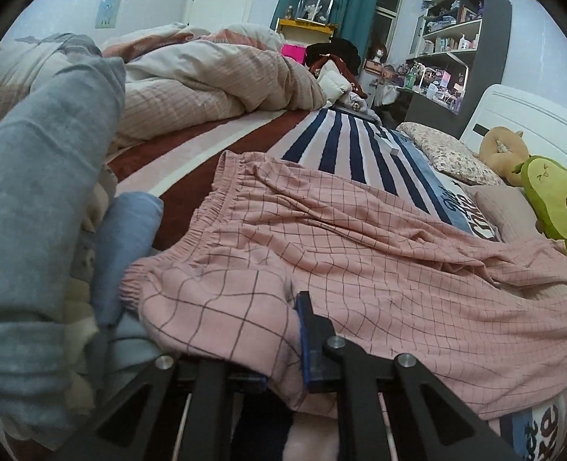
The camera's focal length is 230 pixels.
(1) What distance is the elasticated waistband at [210, 206] from the camera at? Round it.
Solution: Approx. 23 centimetres.
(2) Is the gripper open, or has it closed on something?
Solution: The gripper looks closed, with pink fabric bunched up at its jaws.
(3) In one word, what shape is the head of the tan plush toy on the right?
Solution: Round
(4) What's the z-distance of the bed at [195, 160] from the camera? Round it.
Solution: Approx. 35 centimetres.
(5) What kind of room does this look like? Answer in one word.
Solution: Bedroom
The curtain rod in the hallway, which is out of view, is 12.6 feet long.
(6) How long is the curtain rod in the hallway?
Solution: The curtain rod in the hallway is 12.6 feet long.
